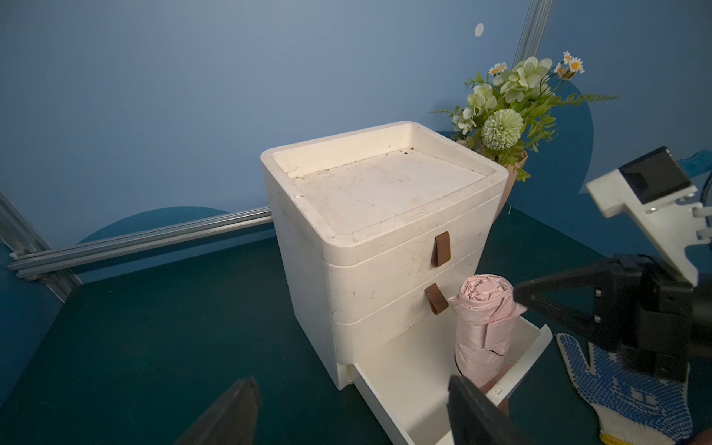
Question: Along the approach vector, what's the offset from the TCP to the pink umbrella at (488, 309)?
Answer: 13.5cm

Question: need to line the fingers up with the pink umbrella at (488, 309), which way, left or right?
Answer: right

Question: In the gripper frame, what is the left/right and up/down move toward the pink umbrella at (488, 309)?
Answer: 13.9cm right, then 8.7cm down

